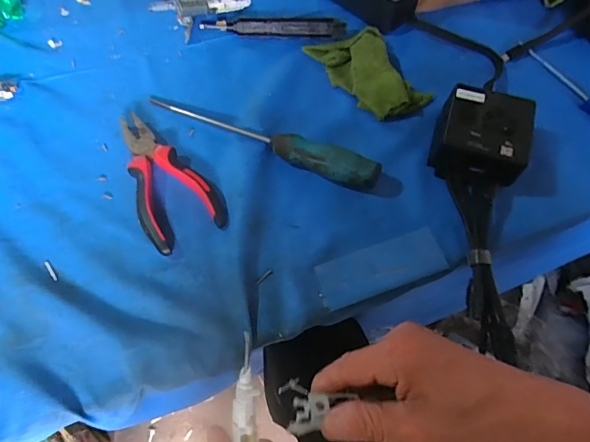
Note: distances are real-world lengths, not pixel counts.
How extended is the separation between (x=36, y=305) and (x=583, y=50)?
60.7 cm

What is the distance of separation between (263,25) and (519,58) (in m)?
0.288

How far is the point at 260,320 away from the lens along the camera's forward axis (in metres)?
0.357

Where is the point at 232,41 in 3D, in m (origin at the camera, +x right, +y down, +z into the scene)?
(-0.073, -0.208, 0.494)

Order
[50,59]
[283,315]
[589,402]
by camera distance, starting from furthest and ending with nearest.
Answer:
1. [50,59]
2. [283,315]
3. [589,402]

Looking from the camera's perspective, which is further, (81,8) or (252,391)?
(81,8)

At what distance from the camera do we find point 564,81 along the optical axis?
0.482 m

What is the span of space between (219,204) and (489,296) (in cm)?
24.3

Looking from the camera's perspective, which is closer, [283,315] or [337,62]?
[283,315]

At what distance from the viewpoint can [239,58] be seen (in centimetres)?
48.4

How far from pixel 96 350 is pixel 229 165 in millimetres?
205

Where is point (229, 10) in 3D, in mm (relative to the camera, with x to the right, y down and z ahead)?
(-79, -251, 509)

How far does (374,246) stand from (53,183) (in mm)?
314

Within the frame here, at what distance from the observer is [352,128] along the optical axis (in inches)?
17.59

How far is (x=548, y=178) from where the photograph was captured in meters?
0.430

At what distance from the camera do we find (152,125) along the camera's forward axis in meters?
0.441

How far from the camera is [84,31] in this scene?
49.8 centimetres

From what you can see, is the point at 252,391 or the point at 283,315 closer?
the point at 252,391

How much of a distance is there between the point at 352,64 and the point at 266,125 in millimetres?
122

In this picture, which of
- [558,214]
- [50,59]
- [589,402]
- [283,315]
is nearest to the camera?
[589,402]

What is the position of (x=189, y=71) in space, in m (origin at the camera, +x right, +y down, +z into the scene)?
(-0.120, -0.169, 0.478)

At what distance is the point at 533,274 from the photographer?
93.4cm

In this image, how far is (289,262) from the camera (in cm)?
37.9
